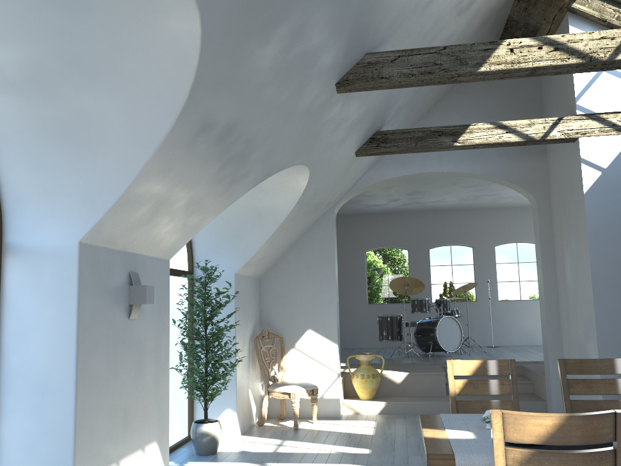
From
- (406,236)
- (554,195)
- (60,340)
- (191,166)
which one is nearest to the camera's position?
(60,340)

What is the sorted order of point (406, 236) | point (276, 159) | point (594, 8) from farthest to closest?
point (406, 236)
point (594, 8)
point (276, 159)

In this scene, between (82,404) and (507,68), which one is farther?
(507,68)

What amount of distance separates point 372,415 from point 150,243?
4.45 m

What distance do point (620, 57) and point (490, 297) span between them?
8.56 meters

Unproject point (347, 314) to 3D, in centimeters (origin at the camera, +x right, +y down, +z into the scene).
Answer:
(81, 179, 1248)

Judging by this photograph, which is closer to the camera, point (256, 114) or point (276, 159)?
point (256, 114)

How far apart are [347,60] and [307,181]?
181 cm

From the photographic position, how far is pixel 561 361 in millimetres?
3880

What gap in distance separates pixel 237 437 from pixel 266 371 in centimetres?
131

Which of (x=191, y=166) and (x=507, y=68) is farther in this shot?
(x=507, y=68)

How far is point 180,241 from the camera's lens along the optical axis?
448 centimetres

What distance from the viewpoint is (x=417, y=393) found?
779cm

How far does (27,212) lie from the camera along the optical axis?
337cm

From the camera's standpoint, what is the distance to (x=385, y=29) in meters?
4.30

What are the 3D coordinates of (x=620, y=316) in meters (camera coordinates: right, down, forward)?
(3.10, 0.84, 5.68)

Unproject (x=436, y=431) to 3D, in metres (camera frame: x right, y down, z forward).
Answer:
(0.66, 1.03, 2.95)

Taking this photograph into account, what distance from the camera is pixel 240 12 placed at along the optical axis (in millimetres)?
2783

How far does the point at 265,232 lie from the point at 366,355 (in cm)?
241

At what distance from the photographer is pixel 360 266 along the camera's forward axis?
1257 centimetres

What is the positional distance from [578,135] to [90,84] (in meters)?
4.98

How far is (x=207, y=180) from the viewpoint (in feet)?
13.0

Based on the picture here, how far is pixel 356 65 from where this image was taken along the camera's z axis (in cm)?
438
